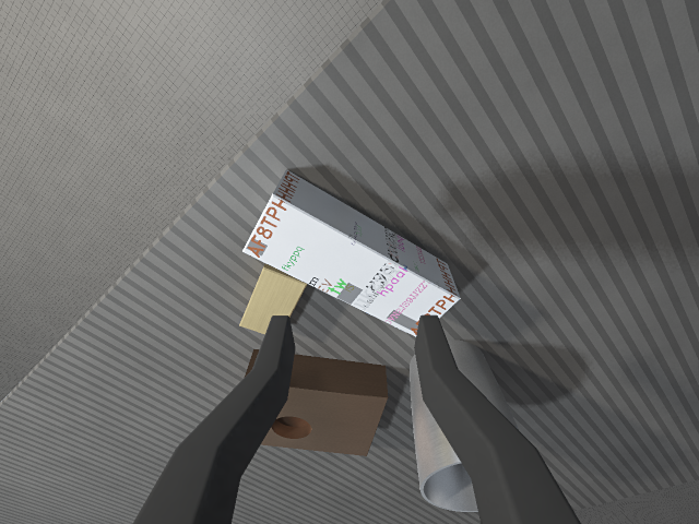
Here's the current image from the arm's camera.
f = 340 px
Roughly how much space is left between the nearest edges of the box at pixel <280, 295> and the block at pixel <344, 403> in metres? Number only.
0.033
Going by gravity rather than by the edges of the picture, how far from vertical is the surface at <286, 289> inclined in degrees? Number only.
90
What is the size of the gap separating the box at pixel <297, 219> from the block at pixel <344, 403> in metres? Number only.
0.070
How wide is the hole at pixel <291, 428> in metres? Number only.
0.033
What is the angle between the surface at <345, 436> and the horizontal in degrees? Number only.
0
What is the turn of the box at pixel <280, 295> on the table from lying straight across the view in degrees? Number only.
64
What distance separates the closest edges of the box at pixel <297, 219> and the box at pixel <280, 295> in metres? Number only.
0.015
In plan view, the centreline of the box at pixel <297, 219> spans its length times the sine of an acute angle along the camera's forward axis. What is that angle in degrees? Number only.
32
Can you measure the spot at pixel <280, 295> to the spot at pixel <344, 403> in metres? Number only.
0.103
